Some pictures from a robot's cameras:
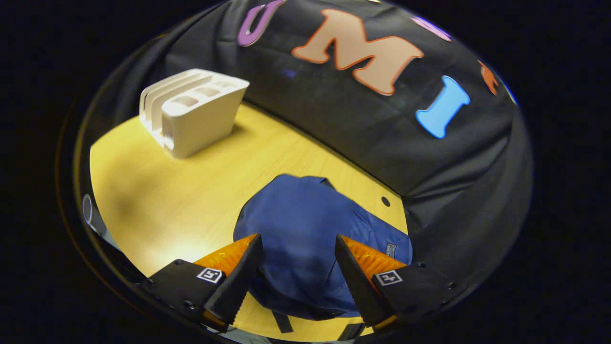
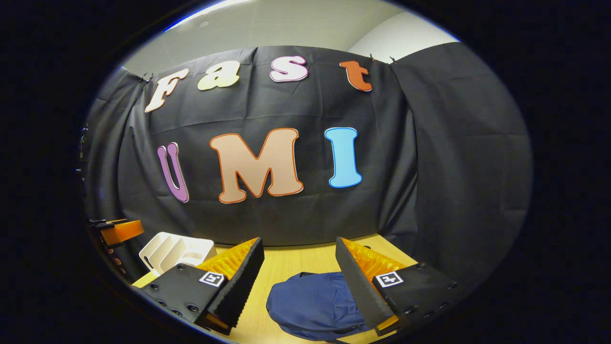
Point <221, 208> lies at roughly 58 cm from the camera.
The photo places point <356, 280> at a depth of 8 cm.
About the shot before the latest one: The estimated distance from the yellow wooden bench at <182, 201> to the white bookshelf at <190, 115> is 19 cm.
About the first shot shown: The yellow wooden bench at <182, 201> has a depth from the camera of 21 cm.
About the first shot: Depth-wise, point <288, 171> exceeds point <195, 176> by 15 cm.
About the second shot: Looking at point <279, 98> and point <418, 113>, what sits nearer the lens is point <279, 98>.
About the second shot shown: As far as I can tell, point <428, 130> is 66 cm from the camera.
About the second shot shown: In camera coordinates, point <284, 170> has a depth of 61 cm.
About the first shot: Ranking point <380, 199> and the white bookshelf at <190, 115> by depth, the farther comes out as point <380, 199>.
